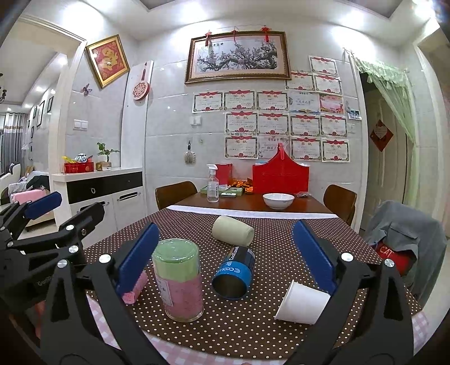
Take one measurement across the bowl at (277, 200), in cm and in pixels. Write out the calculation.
True size ≈ 14.9 cm
Edges: (264, 201), (293, 201)
Size in pixels = 293 − 264 = 29 px
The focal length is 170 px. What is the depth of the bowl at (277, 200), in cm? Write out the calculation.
Distance = focal length × true size ÷ size in pixels = 170 × 14.9 ÷ 29 = 87.3 cm
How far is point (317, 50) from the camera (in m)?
1.194
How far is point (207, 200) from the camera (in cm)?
101.7
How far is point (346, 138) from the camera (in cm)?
123.7
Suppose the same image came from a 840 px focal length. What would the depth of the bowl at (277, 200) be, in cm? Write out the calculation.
Distance = focal length × true size ÷ size in pixels = 840 × 14.9 ÷ 29 = 431.6 cm
